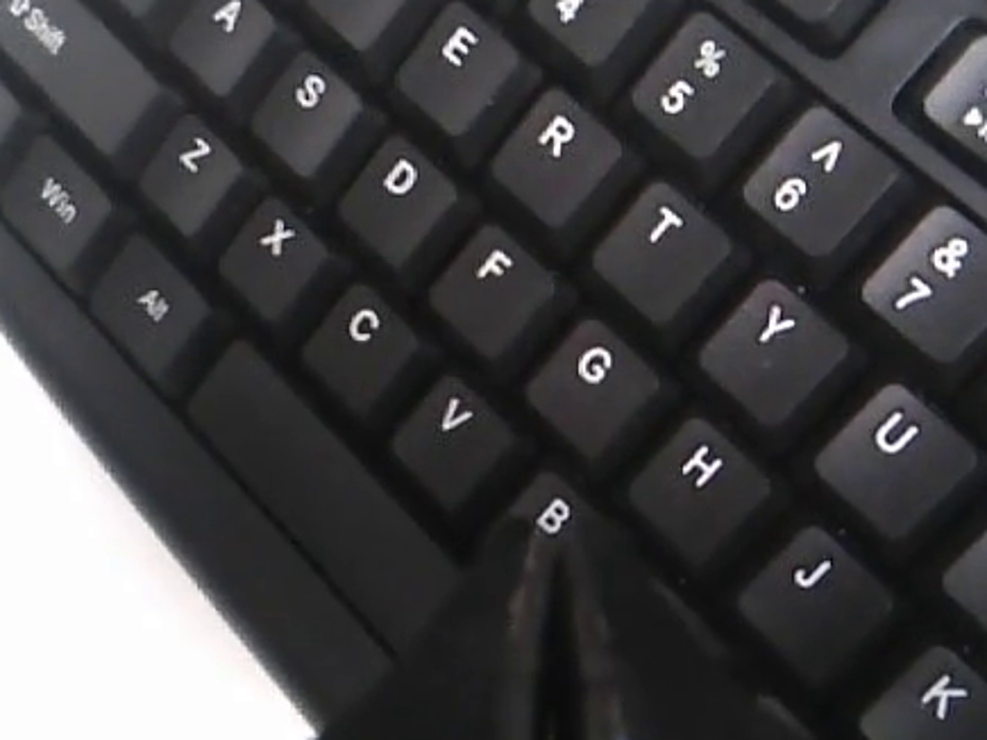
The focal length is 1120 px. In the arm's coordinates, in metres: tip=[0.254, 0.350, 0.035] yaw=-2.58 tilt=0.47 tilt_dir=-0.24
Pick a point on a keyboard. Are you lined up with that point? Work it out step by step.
Keyboard: at (752, 205)
Going straight down, the gripper lands at: (619, 604)
Gap right in the picture ≈ 0.015 m
Gap up in the picture ≈ 0.052 m
Picture right, in the arm's axes = (cos(yaw), sin(yaw)) = (cos(-2.58), sin(-2.58)) = (-0.846, -0.533)
Picture up, in the arm's axes = (-sin(yaw), cos(yaw)) = (0.533, -0.846)
Move = gap right × picture right + gap up × picture up = 0.015 × (-0.846, -0.533) + 0.052 × (0.533, -0.846) = (0.015, -0.052) m
Target = tip + move = (0.254, 0.350) + (0.015, -0.052) = (0.269, 0.298) m
Length of the move = √(0.015² + (-0.052)²) = 0.054 m
Lined up (within 0.02 m)? 0.054 ≥ 0.02, so no
